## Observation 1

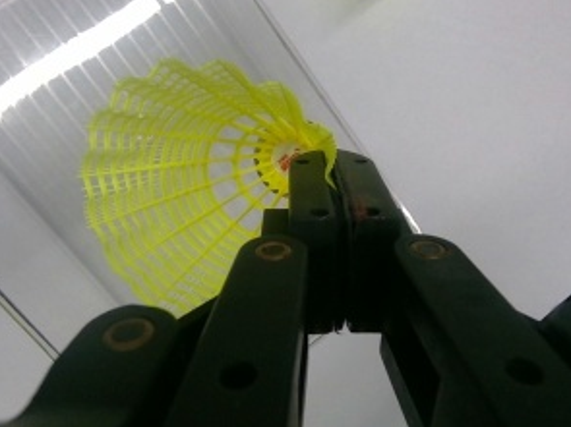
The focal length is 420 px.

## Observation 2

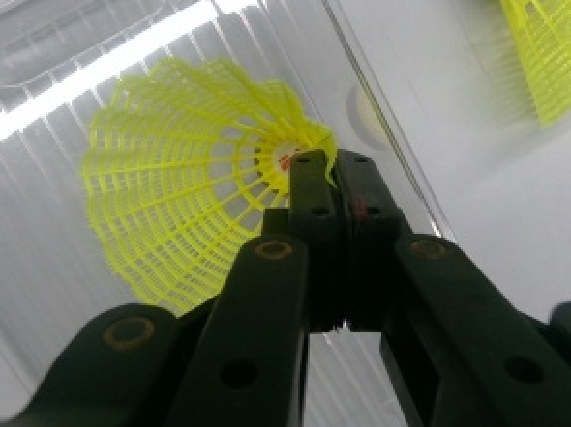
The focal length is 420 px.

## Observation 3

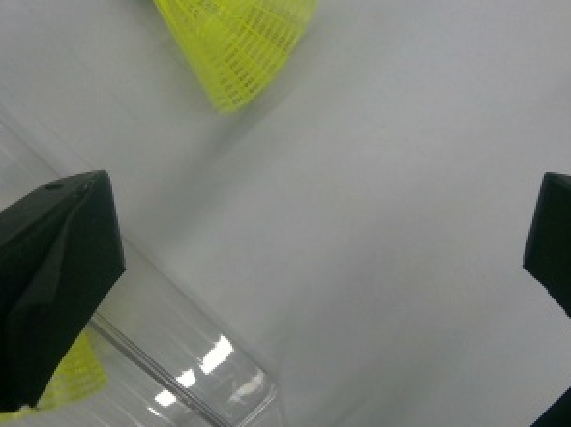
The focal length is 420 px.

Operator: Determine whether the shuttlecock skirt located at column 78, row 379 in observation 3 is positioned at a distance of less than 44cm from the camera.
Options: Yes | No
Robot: Yes
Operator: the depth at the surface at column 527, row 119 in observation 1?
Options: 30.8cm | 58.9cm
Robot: 30.8cm
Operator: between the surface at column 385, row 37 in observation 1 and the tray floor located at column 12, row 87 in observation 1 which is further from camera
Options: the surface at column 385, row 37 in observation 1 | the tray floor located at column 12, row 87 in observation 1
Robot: the surface at column 385, row 37 in observation 1
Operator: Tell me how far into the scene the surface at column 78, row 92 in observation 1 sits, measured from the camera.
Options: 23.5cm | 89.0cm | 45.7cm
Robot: 23.5cm
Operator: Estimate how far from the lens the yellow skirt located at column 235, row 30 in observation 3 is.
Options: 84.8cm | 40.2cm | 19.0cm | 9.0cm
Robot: 19.0cm
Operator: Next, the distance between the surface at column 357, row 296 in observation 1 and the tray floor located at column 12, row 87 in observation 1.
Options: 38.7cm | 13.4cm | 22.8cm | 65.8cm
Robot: 22.8cm
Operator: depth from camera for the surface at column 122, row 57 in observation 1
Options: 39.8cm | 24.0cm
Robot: 24.0cm
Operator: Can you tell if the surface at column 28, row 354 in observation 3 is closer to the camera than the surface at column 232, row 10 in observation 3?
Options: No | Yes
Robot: Yes
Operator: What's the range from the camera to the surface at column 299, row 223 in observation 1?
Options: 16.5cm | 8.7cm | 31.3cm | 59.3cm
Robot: 8.7cm
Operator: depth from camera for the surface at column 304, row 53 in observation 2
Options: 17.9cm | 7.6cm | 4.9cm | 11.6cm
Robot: 17.9cm
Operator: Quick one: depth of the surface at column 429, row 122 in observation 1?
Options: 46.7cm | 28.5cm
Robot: 28.5cm
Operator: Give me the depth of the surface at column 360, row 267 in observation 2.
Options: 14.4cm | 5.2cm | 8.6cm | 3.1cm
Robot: 8.6cm
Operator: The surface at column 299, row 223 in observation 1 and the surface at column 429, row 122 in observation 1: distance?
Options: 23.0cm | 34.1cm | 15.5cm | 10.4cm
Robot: 23.0cm
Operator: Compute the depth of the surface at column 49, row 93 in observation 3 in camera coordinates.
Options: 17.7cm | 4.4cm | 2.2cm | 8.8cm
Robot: 17.7cm
